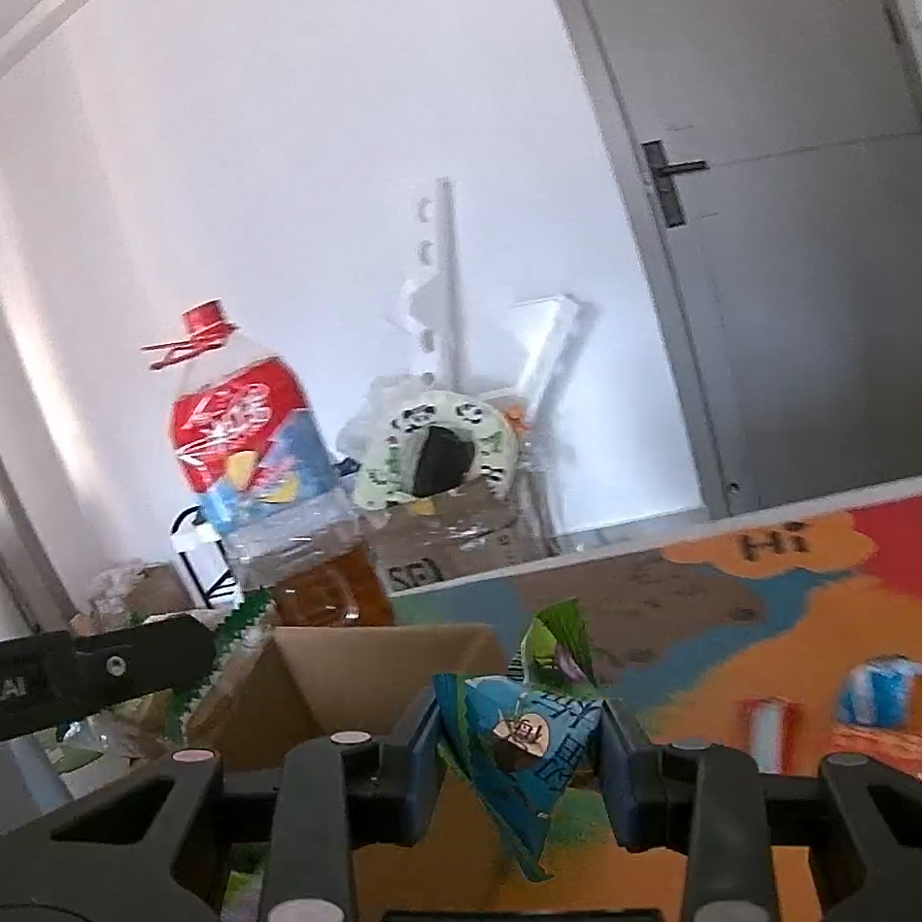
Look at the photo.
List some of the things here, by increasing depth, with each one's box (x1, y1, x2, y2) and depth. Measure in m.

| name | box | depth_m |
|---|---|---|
| red snack packet | [738, 697, 801, 773] | 0.332 |
| plastic drink bottle | [147, 301, 394, 627] | 0.480 |
| white plastic bracket | [394, 178, 458, 390] | 1.819 |
| cardboard box | [370, 481, 549, 595] | 1.847 |
| cardboard box | [125, 563, 195, 619] | 2.433 |

